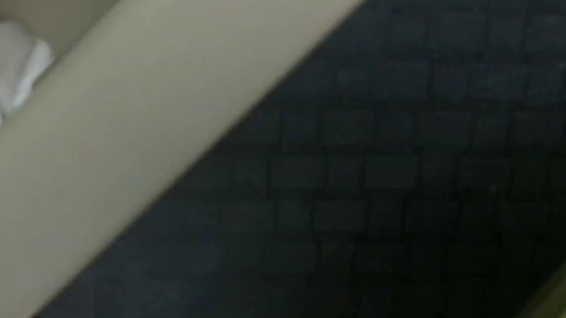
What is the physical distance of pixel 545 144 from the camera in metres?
0.165

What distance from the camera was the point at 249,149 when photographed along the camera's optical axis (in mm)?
154

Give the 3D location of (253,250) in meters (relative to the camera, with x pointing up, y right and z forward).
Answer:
(-0.021, -0.007, 0.160)

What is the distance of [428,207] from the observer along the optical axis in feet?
0.539

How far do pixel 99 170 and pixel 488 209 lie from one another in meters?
0.125

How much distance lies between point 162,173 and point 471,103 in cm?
11.2

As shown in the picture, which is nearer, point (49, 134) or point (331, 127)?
point (49, 134)

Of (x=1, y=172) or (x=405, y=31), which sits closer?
(x=1, y=172)

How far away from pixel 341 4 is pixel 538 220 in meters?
0.126

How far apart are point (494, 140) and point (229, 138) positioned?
0.060 meters

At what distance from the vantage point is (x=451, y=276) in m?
0.169

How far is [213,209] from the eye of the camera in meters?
0.156

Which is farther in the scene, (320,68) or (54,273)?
(320,68)

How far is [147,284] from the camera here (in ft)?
0.519

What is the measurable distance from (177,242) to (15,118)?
3.97 inches

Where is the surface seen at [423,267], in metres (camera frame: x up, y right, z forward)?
(-0.026, 0.033, 0.168)

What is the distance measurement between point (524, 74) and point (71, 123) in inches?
4.89

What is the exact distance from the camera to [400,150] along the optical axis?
160 mm

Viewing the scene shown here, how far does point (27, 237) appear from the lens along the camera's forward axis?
0.198ft

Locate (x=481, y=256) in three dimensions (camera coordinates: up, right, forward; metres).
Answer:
(-0.023, 0.047, 0.169)

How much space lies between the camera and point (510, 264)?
17.1 cm
